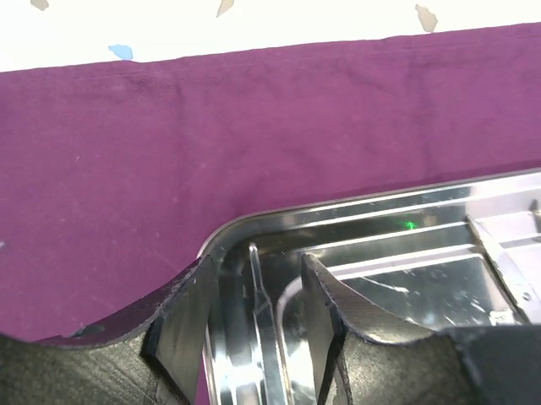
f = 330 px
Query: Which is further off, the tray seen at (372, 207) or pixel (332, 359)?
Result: the tray seen at (372, 207)
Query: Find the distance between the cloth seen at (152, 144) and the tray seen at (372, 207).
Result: 12.2 centimeters
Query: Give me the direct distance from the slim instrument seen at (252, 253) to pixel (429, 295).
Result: 9.4 centimeters
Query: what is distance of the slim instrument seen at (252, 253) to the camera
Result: 17.1 centimeters
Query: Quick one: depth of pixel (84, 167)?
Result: 17.8 centimeters
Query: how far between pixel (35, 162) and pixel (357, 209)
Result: 17.5 centimeters
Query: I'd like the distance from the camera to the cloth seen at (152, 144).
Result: 17.8 centimeters
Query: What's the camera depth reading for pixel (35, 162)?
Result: 17.8 centimeters
